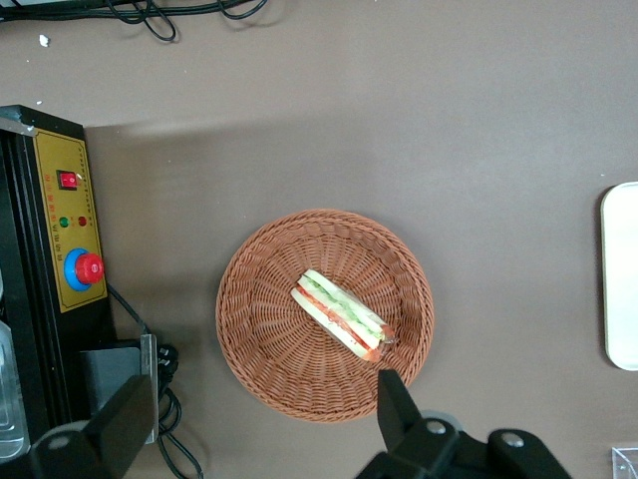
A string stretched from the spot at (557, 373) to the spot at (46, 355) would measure 69cm.
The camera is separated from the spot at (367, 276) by 55cm.
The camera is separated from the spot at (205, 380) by 60cm.
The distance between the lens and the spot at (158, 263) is 59cm.
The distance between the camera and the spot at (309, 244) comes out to 55cm.
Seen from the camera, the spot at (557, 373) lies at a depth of 56cm.
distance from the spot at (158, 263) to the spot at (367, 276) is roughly 32cm
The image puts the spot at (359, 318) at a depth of 47cm.
